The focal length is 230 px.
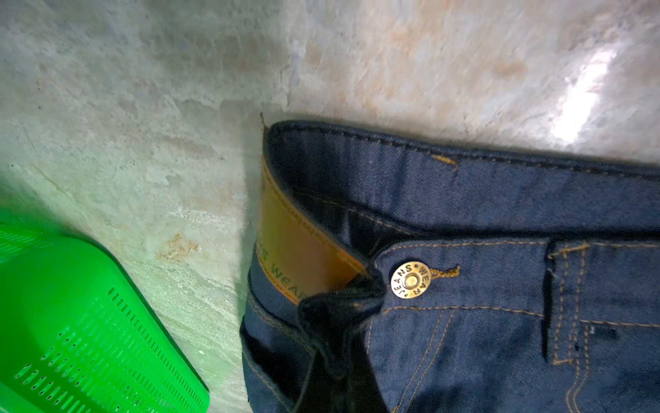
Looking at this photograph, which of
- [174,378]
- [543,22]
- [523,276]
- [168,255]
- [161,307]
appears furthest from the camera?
[174,378]

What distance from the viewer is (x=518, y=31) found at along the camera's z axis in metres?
0.073

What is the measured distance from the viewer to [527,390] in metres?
0.141

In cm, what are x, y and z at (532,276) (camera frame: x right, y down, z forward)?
(9.2, 3.2, 10.9)

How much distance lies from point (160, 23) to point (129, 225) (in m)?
0.150

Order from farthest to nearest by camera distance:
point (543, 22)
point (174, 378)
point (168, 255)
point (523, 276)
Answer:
point (174, 378), point (168, 255), point (523, 276), point (543, 22)

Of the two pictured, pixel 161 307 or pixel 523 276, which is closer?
pixel 523 276

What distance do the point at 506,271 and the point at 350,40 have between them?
0.118 m

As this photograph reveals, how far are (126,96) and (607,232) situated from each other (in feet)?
0.764

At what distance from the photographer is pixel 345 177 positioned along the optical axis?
109 mm

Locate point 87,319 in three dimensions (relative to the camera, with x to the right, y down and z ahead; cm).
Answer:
(-20.0, 8.7, 18.5)

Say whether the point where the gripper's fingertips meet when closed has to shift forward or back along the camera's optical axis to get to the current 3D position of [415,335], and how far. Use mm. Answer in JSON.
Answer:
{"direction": "forward", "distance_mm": 47}

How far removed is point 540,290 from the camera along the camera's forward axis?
0.366 feet

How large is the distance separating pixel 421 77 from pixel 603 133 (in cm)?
6.4

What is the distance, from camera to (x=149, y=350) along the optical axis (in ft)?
0.786

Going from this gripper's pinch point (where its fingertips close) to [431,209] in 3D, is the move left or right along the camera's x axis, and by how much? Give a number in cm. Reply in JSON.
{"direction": "right", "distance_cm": 4.4}

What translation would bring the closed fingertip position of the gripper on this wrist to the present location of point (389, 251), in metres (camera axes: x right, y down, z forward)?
(0.027, -0.028, 0.022)

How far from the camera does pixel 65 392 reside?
169 millimetres

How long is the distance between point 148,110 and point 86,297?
0.544 feet

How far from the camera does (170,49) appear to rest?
0.341ft

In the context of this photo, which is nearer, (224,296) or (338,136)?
(338,136)

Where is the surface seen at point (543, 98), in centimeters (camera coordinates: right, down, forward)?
(7.1, -3.4, 7.9)

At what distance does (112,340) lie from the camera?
20.3 cm

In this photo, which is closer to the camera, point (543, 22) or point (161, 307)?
point (543, 22)

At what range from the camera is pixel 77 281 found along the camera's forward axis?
7.18 inches

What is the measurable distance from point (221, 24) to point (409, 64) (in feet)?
0.252

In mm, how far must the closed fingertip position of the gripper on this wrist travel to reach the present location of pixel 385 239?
47
